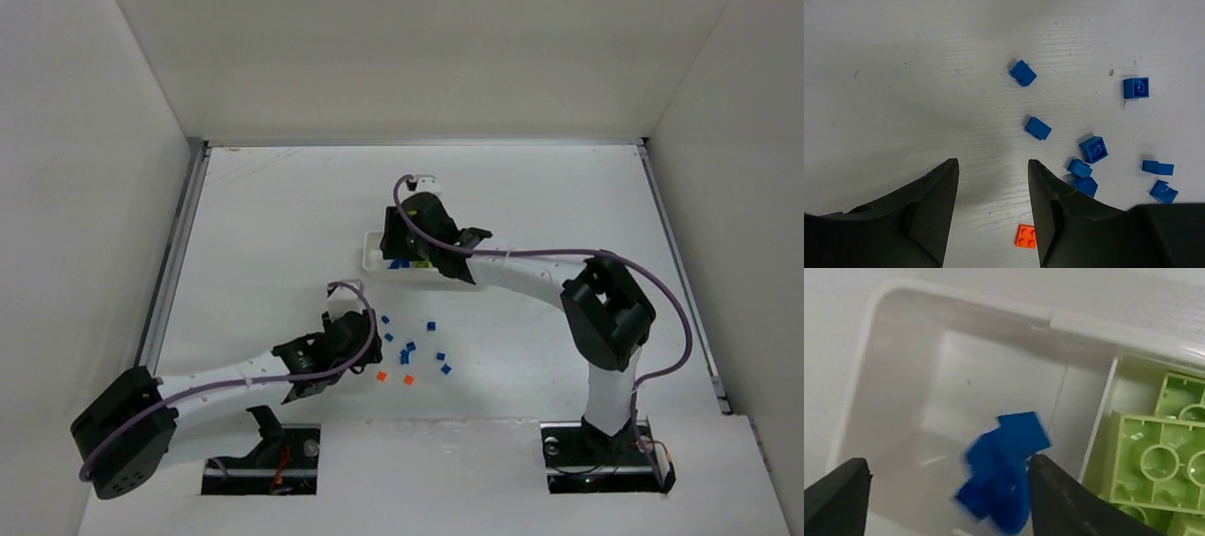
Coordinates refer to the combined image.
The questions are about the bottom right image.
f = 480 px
how far from the white tray at pixel (939, 299) are the gripper tips right now
I need it in millimeters. Number only.
72
